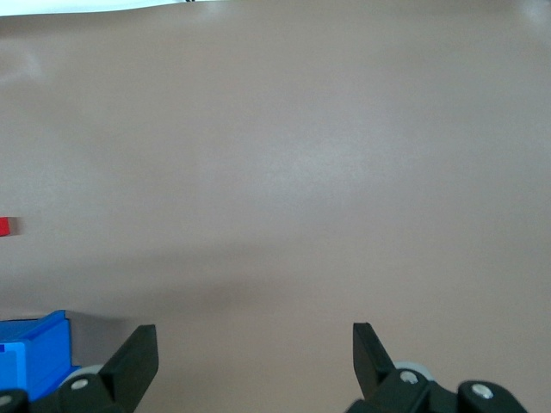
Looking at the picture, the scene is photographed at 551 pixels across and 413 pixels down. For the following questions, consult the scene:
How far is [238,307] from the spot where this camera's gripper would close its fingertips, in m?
0.529

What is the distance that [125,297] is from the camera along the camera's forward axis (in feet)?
2.181

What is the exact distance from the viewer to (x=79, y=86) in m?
0.647

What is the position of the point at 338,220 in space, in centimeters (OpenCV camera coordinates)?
(12.2, 2.6, 66.6)

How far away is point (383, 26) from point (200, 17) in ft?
1.184

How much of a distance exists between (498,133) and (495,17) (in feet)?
0.752

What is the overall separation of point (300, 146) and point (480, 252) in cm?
42.5

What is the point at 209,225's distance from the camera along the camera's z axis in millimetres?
662

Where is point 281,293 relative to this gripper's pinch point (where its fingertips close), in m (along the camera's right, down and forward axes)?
(0.019, 0.113, 0.506)

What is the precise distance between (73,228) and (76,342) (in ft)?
0.762

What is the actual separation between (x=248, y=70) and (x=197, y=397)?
666 mm

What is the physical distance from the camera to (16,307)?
26.05 inches

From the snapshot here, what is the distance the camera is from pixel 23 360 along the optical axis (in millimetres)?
526

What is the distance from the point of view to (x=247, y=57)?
650 mm

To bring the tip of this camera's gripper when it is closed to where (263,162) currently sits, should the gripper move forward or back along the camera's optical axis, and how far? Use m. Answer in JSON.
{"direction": "forward", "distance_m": 0.495}

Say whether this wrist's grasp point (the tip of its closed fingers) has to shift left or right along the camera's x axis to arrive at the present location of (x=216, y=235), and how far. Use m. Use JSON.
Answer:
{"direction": "left", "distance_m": 0.111}

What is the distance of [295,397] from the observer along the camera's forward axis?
2.224ft

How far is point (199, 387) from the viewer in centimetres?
67.4

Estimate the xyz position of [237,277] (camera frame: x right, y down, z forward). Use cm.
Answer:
(-8.1, 13.9, 66.7)

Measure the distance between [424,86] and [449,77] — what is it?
0.055 metres

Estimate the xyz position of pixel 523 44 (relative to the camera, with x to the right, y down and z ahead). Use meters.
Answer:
(0.489, -0.326, 0.659)

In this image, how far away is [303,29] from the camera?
2.133 feet
